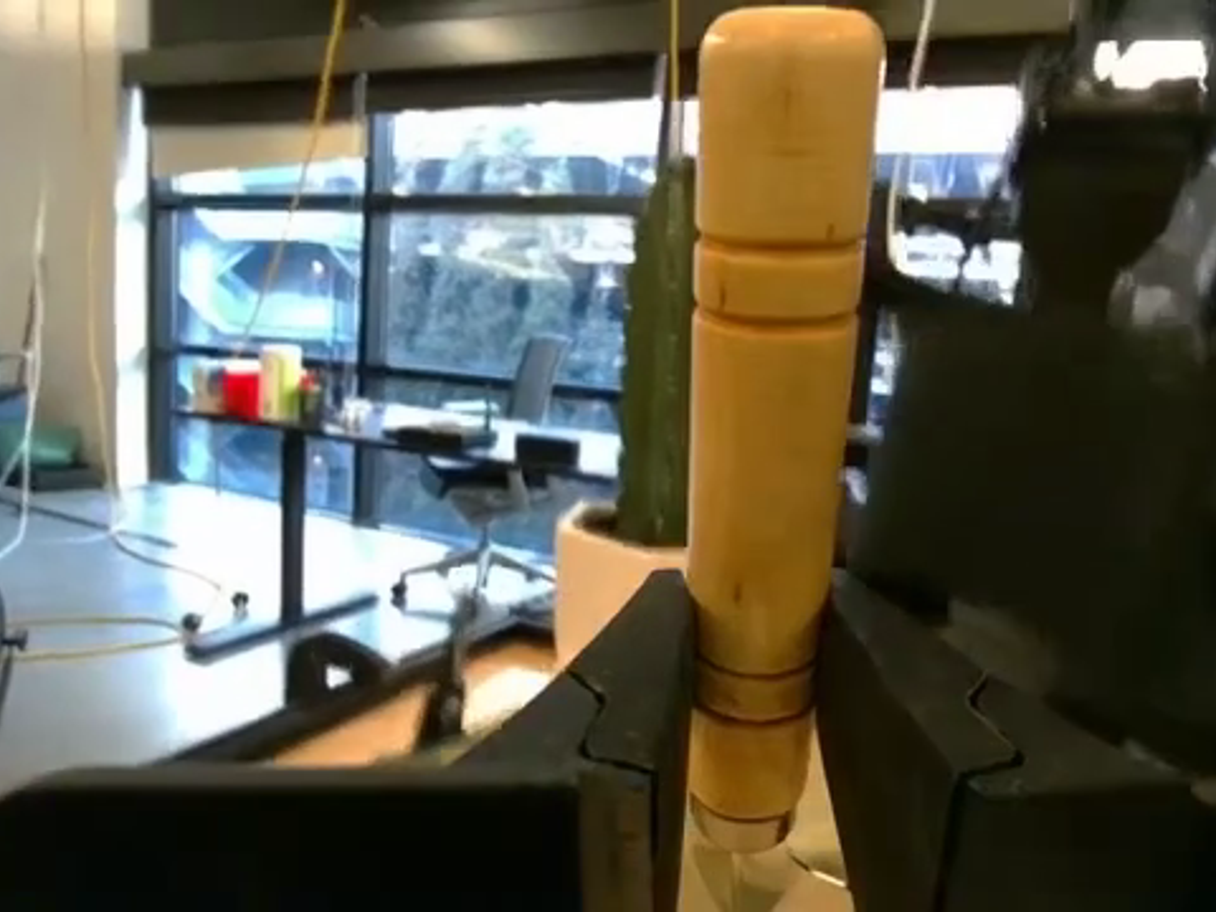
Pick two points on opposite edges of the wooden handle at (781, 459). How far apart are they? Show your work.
Real span ≈ 1.7 cm
Edge pixels: (689, 456), (841, 461)
Span in pixels = √((841 − 689)² + (461 − 456)²) = 152 px
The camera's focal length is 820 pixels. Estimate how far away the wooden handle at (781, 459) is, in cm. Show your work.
Distance from the camera = focal length × real span ÷ span in pixels = 820 × 1.7 ÷ 152 = 9.2 cm
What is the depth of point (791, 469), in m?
0.088
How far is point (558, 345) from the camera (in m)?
3.273
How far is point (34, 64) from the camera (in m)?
3.804
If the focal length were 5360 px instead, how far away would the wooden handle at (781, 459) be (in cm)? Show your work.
Distance from the camera = focal length × real span ÷ span in pixels = 5360 × 1.7 ÷ 152 = 59.9 cm
